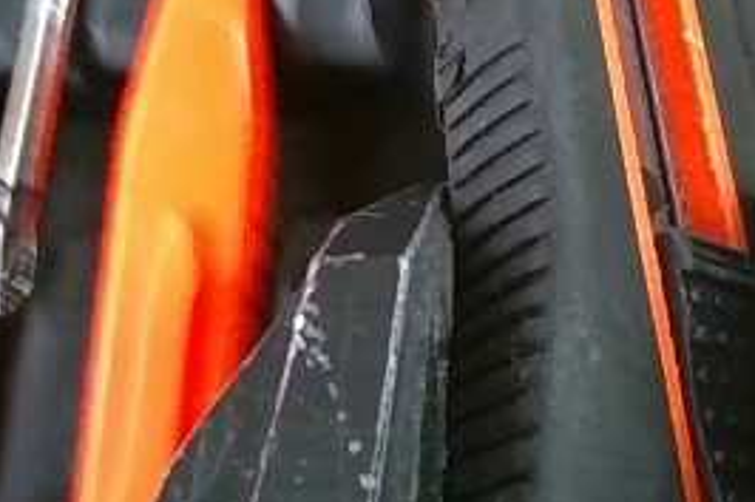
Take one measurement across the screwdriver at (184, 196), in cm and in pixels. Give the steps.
Real size ≈ 1.7 cm
Endpoints: (110, 188), (274, 207)
Size in pixels = √((274 − 110)² + (207 − 188)²) = 165 px
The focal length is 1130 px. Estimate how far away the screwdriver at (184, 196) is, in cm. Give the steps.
Depth = focal length × real size ÷ size in pixels = 1130 × 1.7 ÷ 165 = 11.6 cm
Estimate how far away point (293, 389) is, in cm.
6.8
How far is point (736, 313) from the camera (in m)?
0.089
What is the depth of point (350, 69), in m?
0.138
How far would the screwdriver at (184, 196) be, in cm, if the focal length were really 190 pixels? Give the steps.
Depth = focal length × real size ÷ size in pixels = 190 × 1.7 ÷ 165 = 2.0 cm
